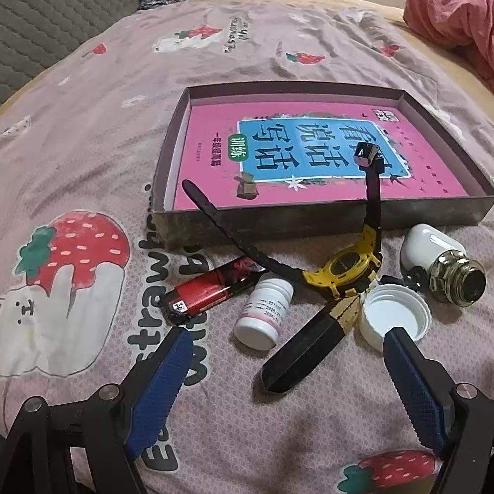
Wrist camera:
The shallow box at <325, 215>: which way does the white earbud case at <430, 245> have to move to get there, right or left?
Left
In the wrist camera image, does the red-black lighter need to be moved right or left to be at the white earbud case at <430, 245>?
Right
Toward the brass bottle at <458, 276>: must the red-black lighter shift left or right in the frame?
Right
